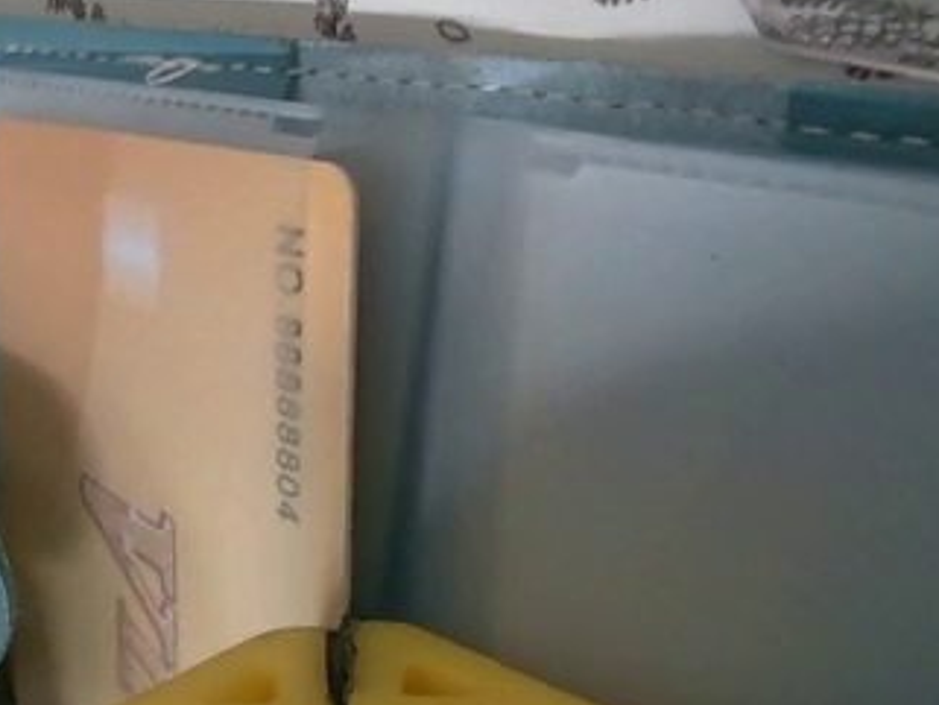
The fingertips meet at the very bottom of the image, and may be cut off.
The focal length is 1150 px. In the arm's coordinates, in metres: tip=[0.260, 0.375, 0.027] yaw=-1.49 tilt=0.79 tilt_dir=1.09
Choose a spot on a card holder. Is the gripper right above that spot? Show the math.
Card holder: pixel (802, 416)
Where the gripper would land: (418, 639)
Error right in the image ~ 0.036 m
Error up in the image ~ 0.025 m
Image right, in the arm's axes = (cos(yaw), sin(yaw)) = (cos(-1.49), sin(-1.49)) = (0.081, -0.997)
Image up, in the arm's axes = (-sin(yaw), cos(yaw)) = (0.997, 0.081)
Move = error right * image right + error up * image up = 0.036 * (0.081, -0.997) + 0.025 * (0.997, 0.081) = (0.028, -0.034) m
Target = tip + move = (0.260, 0.375) + (0.028, -0.034) = (0.288, 0.341) m
Length of the move = sqrt(0.028**2 + (-0.034)**2) = 0.044 m
Lined up (within 0.02 m)? 0.044 >= 0.02, so no
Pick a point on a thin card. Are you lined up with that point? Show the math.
Thin card: pixel (168, 276)
Where the gripper would land: (418, 639)
Error right in the image ~ -0.017 m
Error up in the image ~ 0.033 m
Image right, in the arm's axes = (cos(yaw), sin(yaw)) = (cos(-1.49), sin(-1.49)) = (0.081, -0.997)
Image up, in the arm's axes = (-sin(yaw), cos(yaw)) = (0.997, 0.081)
Move = error right * image right + error up * image up = -0.017 * (0.081, -0.997) + 0.033 * (0.997, 0.081) = (0.032, 0.020) m
Target = tip + move = (0.260, 0.375) + (0.032, 0.020) = (0.292, 0.395) m
Length of the move = sqrt(0.032**2 + 0.020**2) = 0.038 m
Lined up (within 0.02 m)? 0.038 >= 0.02, so no
